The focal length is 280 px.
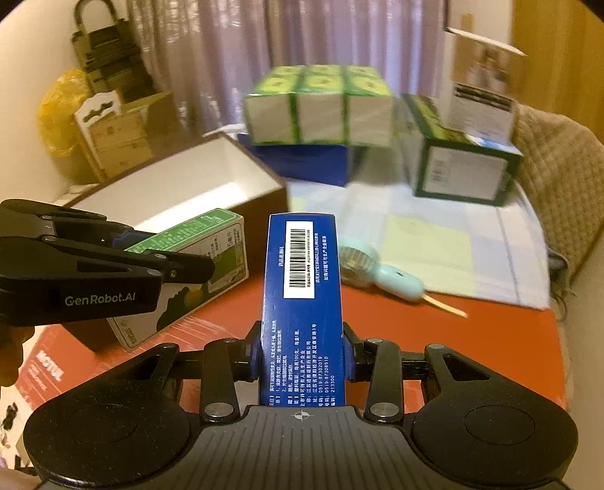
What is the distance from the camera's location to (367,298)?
355 mm

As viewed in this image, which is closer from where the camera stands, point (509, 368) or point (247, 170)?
point (509, 368)

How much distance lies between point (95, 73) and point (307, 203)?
1699 mm

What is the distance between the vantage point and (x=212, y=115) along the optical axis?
1.607 metres

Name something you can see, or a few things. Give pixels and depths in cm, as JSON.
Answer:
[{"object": "mint handheld fan", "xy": [381, 275], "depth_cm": 33.8}, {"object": "blue carton", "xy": [304, 302], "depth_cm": 12.7}]

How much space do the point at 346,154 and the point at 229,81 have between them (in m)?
1.391

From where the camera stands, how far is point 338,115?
0.411 meters

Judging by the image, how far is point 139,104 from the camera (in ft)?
3.365

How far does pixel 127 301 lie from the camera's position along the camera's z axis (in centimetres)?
10.4

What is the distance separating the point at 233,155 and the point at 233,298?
26.0 cm

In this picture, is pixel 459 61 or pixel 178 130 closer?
pixel 459 61

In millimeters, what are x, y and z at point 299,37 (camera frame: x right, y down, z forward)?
(-8, -1132, 1099)

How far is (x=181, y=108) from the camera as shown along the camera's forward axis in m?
1.595

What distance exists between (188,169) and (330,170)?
0.264m

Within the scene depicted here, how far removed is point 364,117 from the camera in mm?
406

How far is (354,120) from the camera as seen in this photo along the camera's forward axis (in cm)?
41.3

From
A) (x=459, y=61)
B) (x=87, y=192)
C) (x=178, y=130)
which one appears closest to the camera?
(x=459, y=61)

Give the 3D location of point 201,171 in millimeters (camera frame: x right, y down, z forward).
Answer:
(-190, -171, 498)
